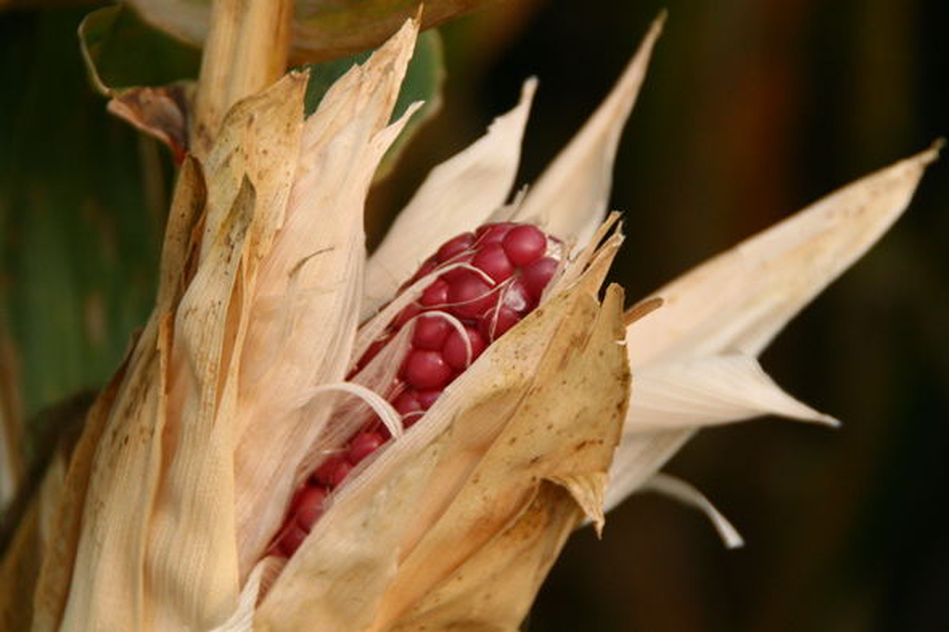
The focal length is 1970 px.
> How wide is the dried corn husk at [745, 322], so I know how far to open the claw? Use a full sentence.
The real width of the dried corn husk at [745, 322] is roughly 41mm.
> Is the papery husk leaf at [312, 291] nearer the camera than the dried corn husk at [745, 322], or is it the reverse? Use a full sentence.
Of the papery husk leaf at [312, 291] and the dried corn husk at [745, 322], the camera is closer to the papery husk leaf.
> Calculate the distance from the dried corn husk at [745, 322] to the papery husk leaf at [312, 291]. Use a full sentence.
A string stretched from the dried corn husk at [745, 322] to the papery husk leaf at [312, 291] would measure 104mm.
